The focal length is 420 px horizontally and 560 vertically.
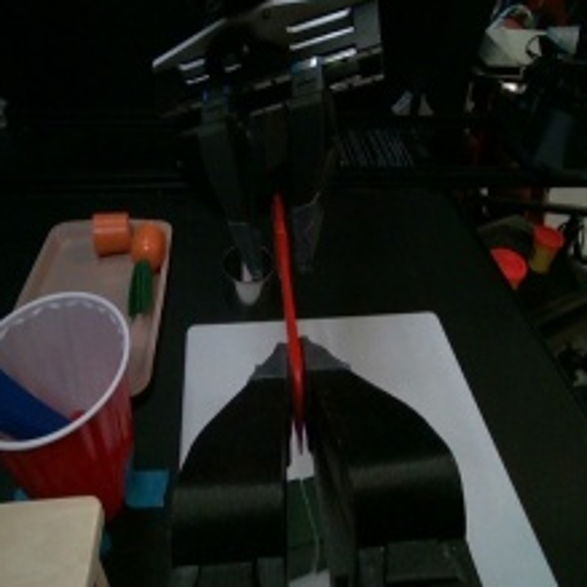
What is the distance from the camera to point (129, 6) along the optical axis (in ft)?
2.129

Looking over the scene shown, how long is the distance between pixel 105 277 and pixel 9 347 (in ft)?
0.700

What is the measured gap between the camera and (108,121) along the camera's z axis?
717 mm

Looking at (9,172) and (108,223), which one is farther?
(9,172)

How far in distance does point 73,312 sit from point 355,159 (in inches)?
20.53

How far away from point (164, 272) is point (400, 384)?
280 millimetres

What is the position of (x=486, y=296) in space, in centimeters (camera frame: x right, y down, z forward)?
(23.8, 0.2, 52.0)

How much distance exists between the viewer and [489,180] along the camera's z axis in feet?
2.257

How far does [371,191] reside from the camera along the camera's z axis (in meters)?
0.646

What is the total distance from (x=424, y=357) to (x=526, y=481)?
12.6cm

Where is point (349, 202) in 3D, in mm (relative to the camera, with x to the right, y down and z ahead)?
(83, -101, 622)

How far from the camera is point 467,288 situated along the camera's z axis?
52.7cm

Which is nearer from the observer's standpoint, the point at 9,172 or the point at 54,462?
the point at 54,462

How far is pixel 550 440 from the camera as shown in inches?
15.86

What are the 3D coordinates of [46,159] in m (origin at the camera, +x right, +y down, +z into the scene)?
(-0.382, -0.156, 0.639)

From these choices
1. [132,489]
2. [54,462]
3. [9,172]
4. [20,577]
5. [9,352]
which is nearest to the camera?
[20,577]

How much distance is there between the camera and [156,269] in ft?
1.624

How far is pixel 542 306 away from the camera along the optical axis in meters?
0.763

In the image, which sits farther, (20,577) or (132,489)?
(132,489)

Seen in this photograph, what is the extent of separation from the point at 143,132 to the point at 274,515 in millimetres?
724

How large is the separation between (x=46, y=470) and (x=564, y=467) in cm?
42.0

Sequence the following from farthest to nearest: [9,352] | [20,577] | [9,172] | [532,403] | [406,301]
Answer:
[9,172] → [406,301] → [532,403] → [9,352] → [20,577]

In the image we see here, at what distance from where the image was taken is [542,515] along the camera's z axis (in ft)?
1.171
